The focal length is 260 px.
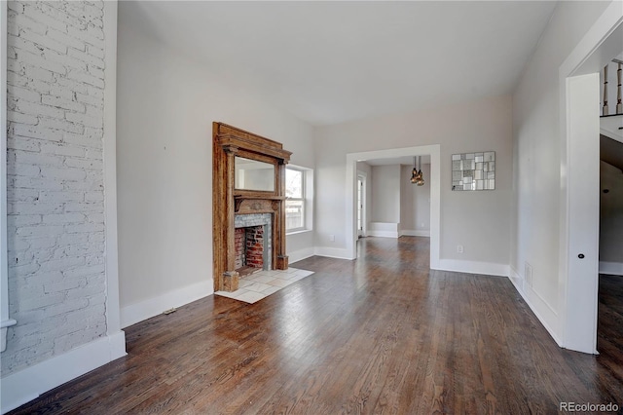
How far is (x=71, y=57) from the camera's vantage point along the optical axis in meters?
1.71

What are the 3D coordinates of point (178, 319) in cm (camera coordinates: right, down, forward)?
(-131, 110, 256)

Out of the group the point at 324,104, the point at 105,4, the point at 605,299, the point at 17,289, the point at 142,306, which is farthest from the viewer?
the point at 324,104

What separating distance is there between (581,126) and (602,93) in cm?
232

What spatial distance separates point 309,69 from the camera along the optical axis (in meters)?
3.26

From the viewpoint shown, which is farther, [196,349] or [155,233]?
[155,233]

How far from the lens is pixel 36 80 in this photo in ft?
5.14

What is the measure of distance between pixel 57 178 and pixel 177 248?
142cm

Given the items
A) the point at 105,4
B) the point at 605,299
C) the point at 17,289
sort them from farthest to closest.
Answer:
the point at 605,299 → the point at 105,4 → the point at 17,289

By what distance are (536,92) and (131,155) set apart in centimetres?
419

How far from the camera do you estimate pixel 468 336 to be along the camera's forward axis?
2.22 meters

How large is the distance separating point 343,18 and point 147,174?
7.84 feet

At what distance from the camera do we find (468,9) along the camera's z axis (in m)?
2.21

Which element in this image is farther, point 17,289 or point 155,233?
point 155,233

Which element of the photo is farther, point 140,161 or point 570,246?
point 140,161

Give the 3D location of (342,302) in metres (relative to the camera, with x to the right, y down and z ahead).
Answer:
(0.36, 1.11, 3.02)

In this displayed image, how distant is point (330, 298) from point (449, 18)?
3081mm

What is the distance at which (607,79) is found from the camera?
3287 millimetres

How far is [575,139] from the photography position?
194 centimetres

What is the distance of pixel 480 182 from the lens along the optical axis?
4.16m

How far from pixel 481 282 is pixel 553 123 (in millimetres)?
2347

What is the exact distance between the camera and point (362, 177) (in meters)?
8.90

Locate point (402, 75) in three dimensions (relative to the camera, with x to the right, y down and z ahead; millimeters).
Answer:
(1189, -1723, 3381)
